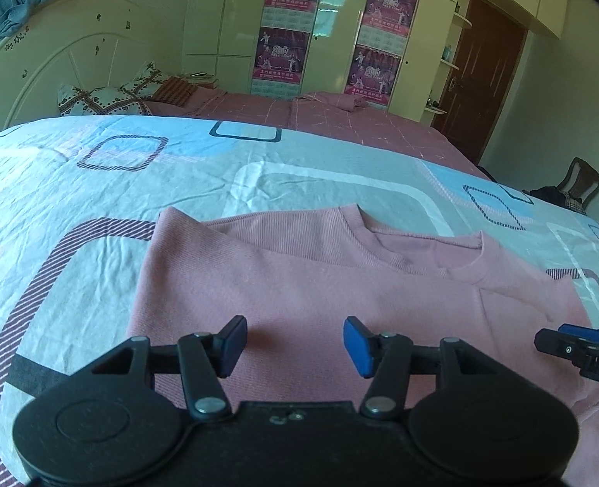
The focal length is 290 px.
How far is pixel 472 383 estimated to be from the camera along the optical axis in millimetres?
60

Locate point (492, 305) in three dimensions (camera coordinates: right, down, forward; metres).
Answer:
(0.176, 0.055, 0.216)

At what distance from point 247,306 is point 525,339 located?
0.25m

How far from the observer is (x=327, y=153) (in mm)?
402

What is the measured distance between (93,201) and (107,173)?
58 millimetres

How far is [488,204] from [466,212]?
0.10 meters

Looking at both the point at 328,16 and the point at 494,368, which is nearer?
the point at 494,368

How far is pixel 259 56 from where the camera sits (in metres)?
1.92

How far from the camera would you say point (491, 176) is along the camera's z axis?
284.4cm

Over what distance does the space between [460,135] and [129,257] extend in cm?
349.4

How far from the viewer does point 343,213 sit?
27.3 cm

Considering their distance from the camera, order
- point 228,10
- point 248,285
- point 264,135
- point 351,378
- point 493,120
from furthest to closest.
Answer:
1. point 493,120
2. point 228,10
3. point 264,135
4. point 248,285
5. point 351,378

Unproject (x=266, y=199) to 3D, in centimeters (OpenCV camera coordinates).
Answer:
(-3.3, -4.4, 28.7)

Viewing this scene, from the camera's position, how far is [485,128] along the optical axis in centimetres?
269.8

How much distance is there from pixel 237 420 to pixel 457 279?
9.90 inches

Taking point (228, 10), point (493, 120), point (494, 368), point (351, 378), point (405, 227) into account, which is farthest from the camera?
point (493, 120)

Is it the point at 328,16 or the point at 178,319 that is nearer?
the point at 178,319

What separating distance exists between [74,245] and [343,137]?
1106mm

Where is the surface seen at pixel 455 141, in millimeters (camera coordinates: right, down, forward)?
(1784, -1186, 2826)

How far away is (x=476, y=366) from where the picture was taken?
0.245 feet

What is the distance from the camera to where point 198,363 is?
0.258 ft

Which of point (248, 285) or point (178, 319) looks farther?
point (248, 285)

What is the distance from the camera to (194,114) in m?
1.26
